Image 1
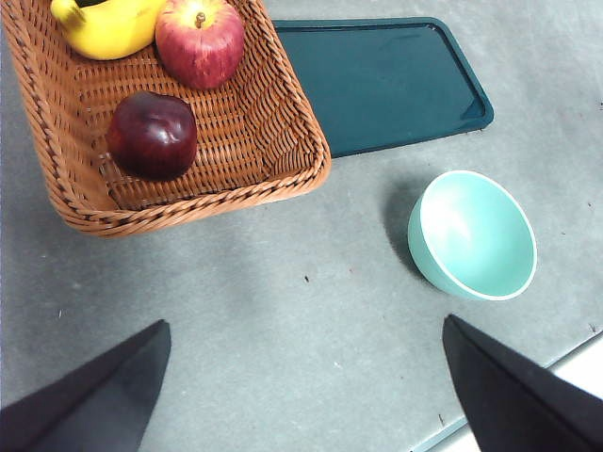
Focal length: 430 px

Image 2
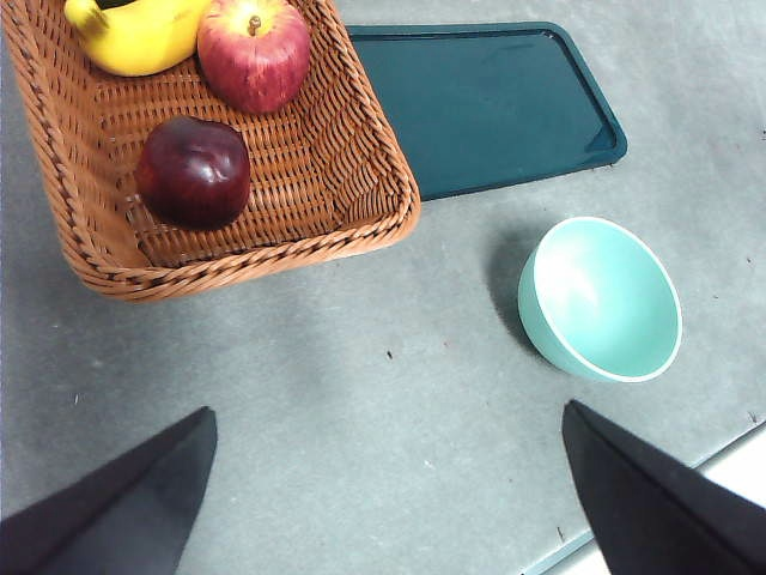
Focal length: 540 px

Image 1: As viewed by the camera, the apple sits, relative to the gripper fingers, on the left.
